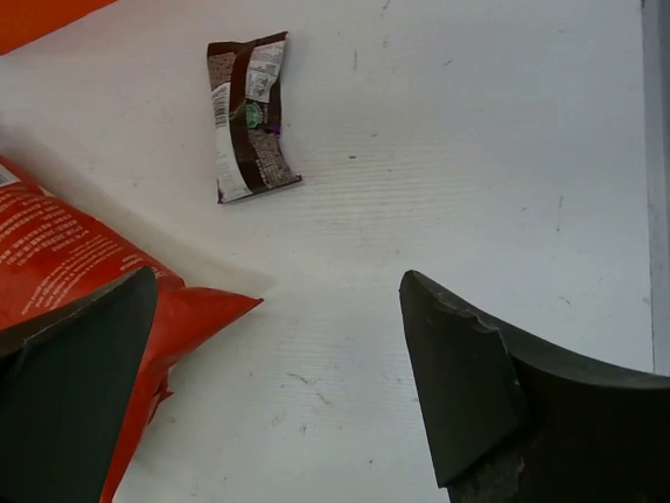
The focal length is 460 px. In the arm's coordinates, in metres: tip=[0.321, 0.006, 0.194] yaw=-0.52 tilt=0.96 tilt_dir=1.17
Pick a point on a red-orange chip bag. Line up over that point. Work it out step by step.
Red-orange chip bag: at (22, 249)
Going straight down, the gripper lands at: (329, 269)
Error right in the image ≈ -0.178 m
Error up in the image ≈ 0.011 m
Image right, in the arm's axes = (cos(yaw), sin(yaw)) = (cos(-0.52), sin(-0.52)) = (0.868, -0.497)
Image up, in the arm's axes = (-sin(yaw), cos(yaw)) = (0.497, 0.868)
Move = error right × image right + error up × image up = -0.178 × (0.868, -0.497) + 0.011 × (0.497, 0.868) = (-0.149, 0.098) m
New position = tip + move = (0.321, 0.006) + (-0.149, 0.098) = (0.172, 0.104) m
Length of the move = √((-0.149)² + 0.098²) = 0.178 m
Already lined up (within 0.02 m)? 0.178 ≥ 0.02, so no
